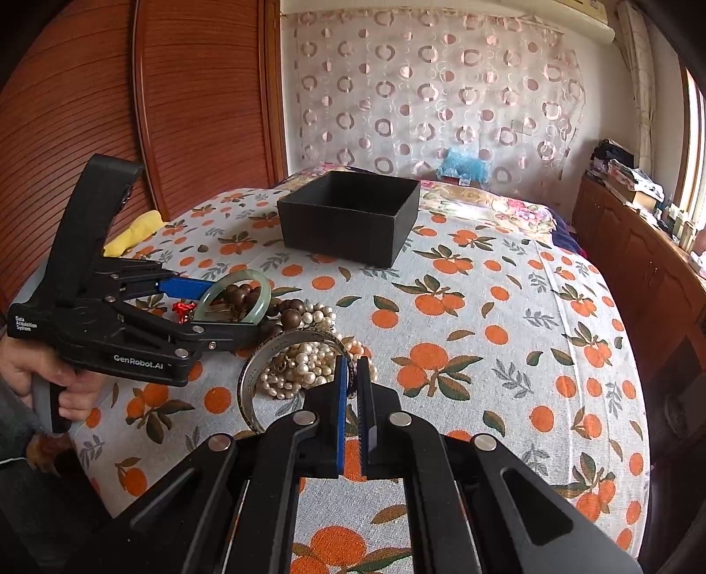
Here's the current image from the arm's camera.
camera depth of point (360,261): 27.1 centimetres
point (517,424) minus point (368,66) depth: -135.0 centimetres
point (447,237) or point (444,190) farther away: point (444,190)
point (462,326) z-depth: 20.6 centimetres
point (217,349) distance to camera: 15.1 centimetres
